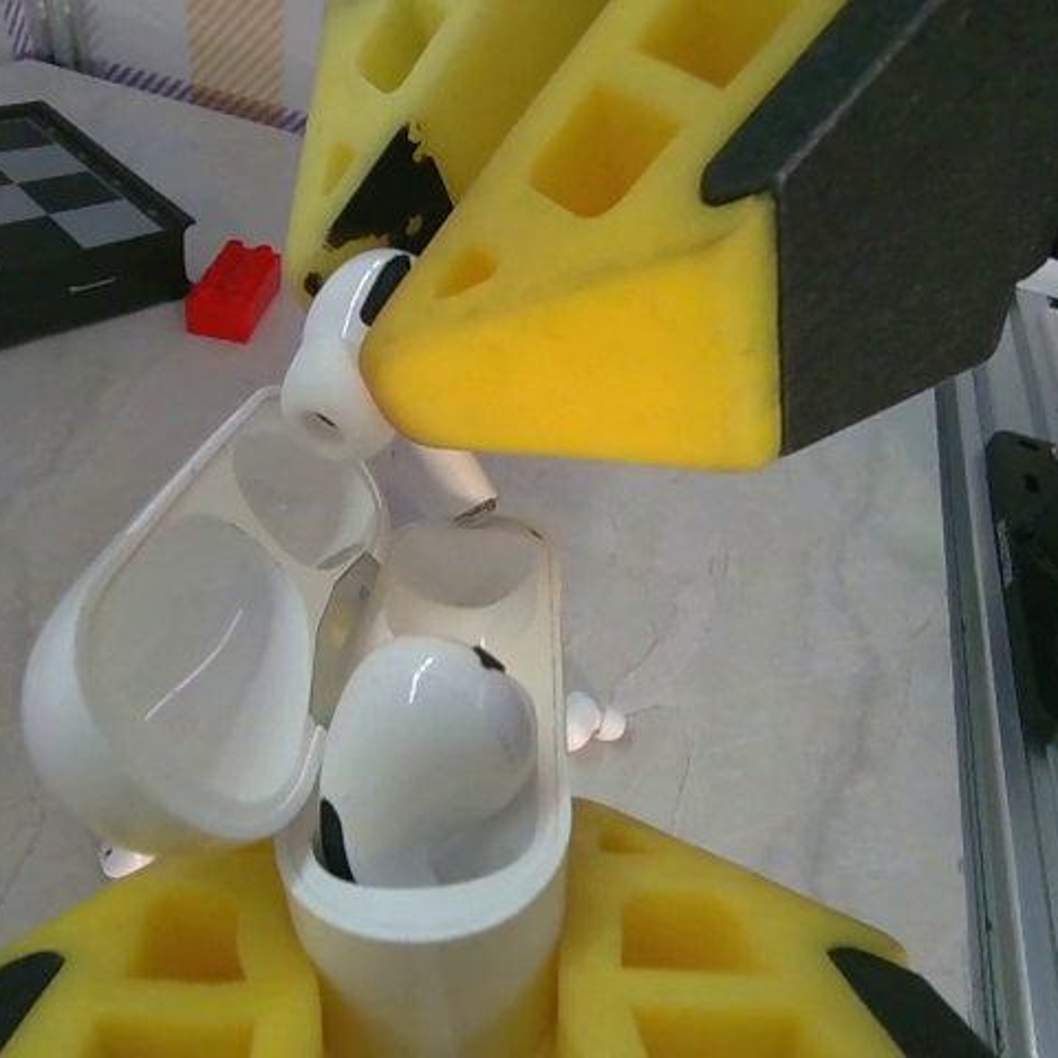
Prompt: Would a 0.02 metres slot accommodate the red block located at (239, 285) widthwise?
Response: no

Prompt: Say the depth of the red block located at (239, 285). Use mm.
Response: 438 millimetres, roughly.

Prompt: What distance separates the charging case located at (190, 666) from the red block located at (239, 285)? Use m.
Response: Roughly 0.41 metres.

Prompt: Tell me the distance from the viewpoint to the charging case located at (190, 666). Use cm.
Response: Maybe 6 centimetres.

